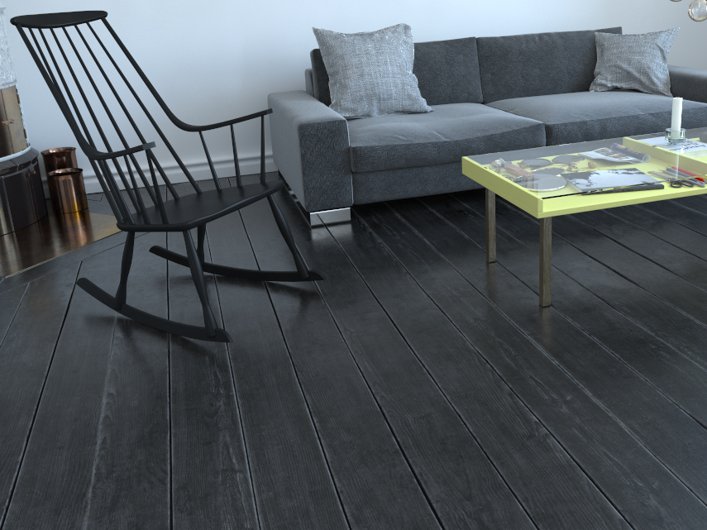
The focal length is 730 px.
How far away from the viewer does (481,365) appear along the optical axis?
206cm

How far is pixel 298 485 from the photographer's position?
5.42ft

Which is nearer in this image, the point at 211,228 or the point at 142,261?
the point at 142,261

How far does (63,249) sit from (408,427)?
6.72 feet

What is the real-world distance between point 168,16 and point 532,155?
814 centimetres

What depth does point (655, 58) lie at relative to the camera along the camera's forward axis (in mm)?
3874

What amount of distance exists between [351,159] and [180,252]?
2.74 feet

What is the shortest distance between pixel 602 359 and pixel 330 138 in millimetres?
1592

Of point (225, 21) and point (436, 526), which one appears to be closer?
point (436, 526)

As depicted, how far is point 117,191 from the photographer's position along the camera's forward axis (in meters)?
2.32

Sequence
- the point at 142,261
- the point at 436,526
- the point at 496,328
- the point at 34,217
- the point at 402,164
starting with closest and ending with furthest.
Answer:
1. the point at 436,526
2. the point at 496,328
3. the point at 142,261
4. the point at 402,164
5. the point at 34,217

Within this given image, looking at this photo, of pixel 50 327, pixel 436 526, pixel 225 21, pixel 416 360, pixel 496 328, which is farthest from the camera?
pixel 225 21

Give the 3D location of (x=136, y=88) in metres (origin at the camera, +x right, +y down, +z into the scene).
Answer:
(-1.20, -0.97, 3.98)

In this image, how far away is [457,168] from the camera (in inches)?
132

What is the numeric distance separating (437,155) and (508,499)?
1978mm

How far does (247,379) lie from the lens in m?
2.09

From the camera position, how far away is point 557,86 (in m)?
4.09

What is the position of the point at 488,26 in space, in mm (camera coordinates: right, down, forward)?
(828, -1462, 4338)

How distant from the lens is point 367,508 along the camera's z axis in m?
1.56

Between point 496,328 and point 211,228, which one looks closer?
point 496,328

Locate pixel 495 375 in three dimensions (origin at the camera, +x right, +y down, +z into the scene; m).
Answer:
(0.39, 0.30, 2.01)

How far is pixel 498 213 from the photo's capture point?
331cm

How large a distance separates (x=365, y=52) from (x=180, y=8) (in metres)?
1.10
